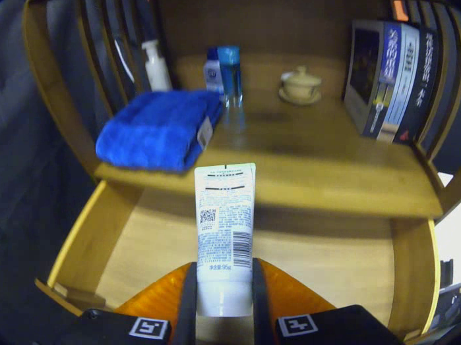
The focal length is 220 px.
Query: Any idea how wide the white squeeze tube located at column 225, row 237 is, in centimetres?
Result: roughly 3.5 centimetres
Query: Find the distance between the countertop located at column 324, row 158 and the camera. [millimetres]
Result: The depth is 284 millimetres.
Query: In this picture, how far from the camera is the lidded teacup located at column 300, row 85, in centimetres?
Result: I'd say 36.0 centimetres.
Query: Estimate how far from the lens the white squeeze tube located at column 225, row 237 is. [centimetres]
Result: Approximately 13.2 centimetres.
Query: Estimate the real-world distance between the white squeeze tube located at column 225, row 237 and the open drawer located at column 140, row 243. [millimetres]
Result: Close to 246 millimetres.
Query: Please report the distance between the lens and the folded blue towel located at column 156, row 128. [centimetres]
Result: The camera is 28.4 centimetres from the folded blue towel located at column 156, row 128.
